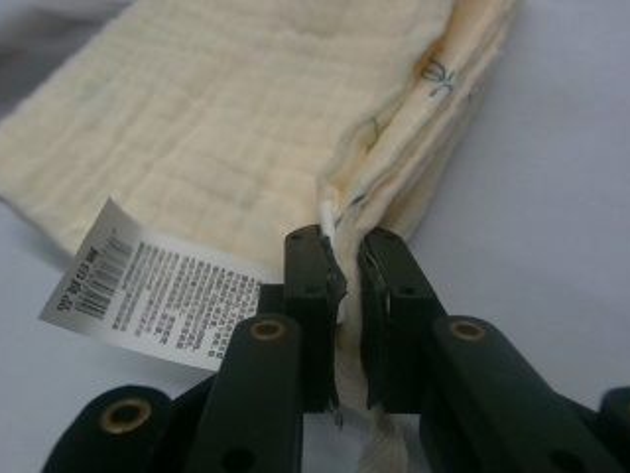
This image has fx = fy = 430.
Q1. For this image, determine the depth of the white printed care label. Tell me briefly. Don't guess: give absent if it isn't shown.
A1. Looks like 0.104 m.

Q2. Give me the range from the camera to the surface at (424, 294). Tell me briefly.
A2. Estimated at 0.074 m.

